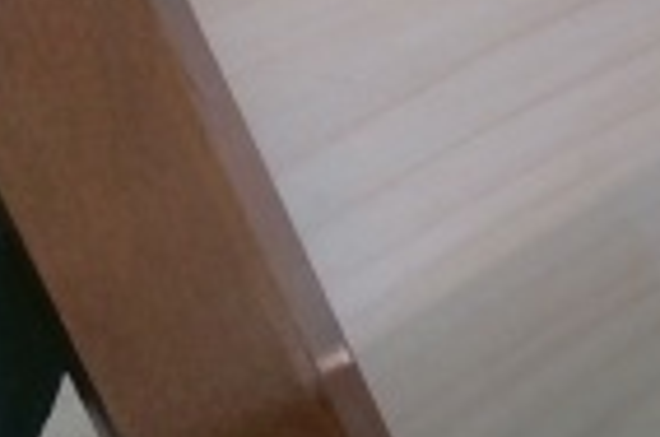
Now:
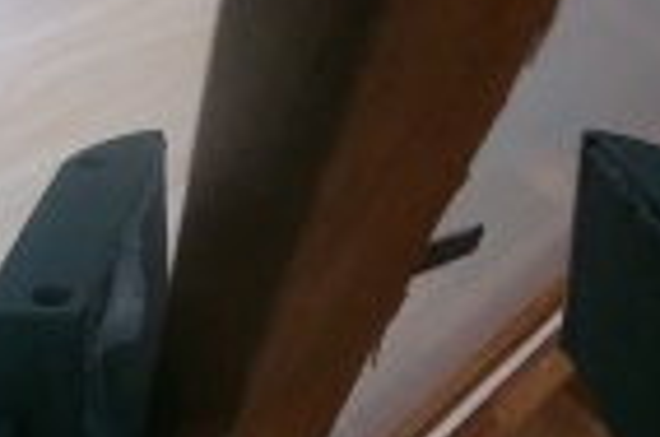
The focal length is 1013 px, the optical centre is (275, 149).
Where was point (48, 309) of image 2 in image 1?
on the gripper
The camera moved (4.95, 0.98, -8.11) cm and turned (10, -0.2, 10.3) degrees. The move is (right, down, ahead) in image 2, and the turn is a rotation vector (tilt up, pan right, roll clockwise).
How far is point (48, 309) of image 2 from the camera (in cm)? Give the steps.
In image 1: it moves with the camera, so can't triangulate
Depth by eye ≈ 7.2 cm
